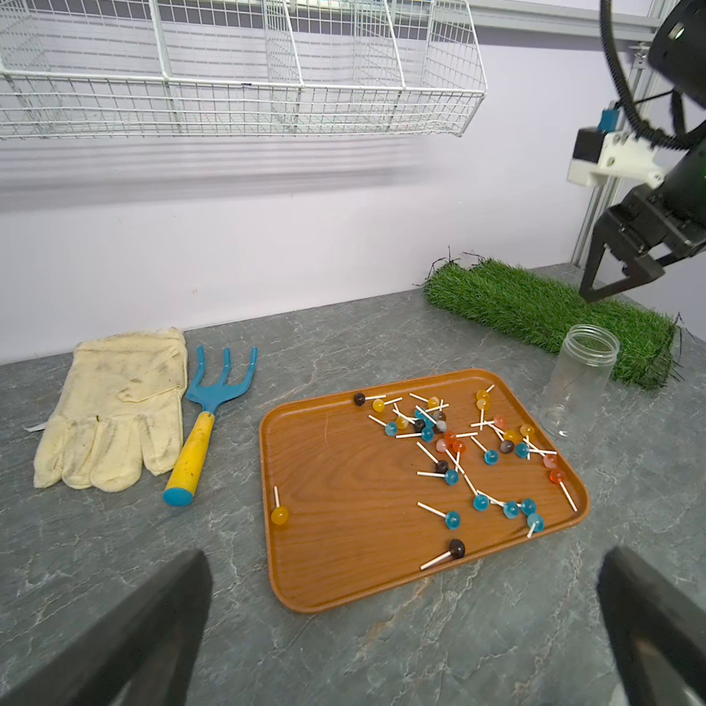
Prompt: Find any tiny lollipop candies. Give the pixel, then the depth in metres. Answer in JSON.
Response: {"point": [460, 451], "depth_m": 0.429}

